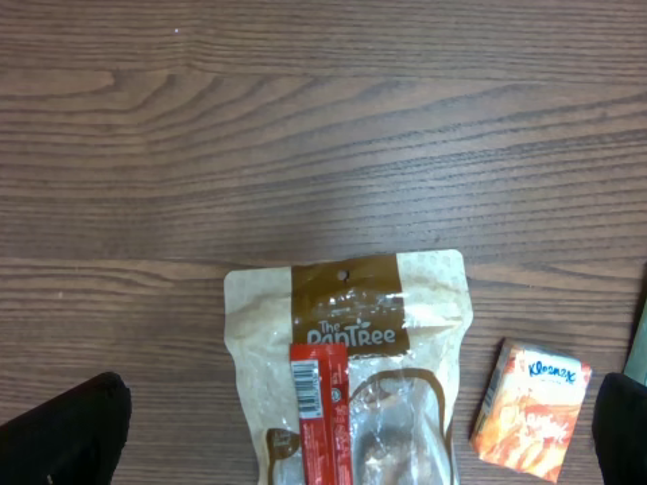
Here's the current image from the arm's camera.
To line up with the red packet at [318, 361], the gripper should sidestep left.
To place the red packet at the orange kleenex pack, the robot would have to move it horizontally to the right in the image.
